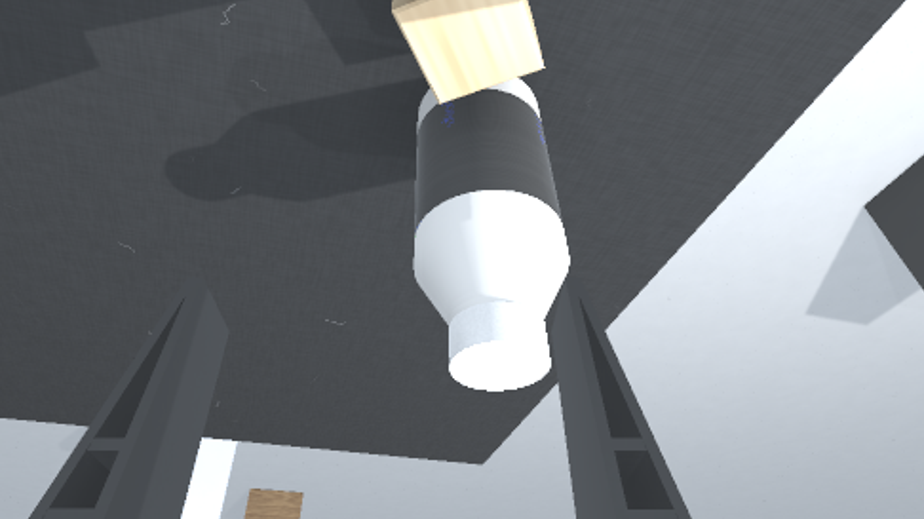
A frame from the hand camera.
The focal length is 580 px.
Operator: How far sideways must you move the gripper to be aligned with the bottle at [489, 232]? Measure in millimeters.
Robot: Around 25 mm right.
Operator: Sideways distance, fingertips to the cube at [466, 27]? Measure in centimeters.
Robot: About 1.8 cm right.
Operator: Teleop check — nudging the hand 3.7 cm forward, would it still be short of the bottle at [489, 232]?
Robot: Yep.
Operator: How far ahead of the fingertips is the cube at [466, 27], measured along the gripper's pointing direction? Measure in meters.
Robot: Around 0.104 m forward.
